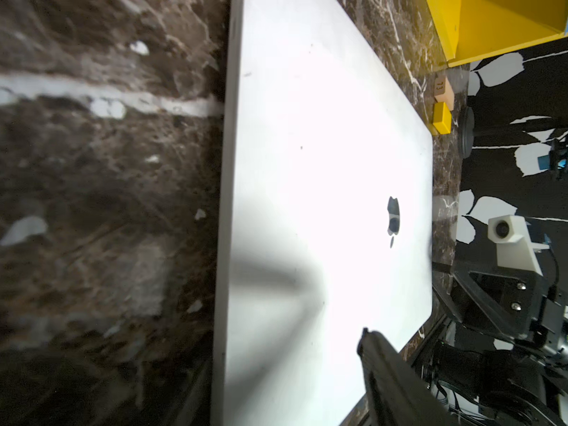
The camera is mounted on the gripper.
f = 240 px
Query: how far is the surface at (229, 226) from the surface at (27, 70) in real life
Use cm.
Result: 6
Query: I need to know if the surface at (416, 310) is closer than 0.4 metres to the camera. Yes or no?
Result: Yes.
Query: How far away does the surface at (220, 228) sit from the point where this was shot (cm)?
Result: 9
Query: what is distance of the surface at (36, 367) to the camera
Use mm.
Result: 65
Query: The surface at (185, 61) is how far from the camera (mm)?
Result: 85
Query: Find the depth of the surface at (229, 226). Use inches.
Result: 4
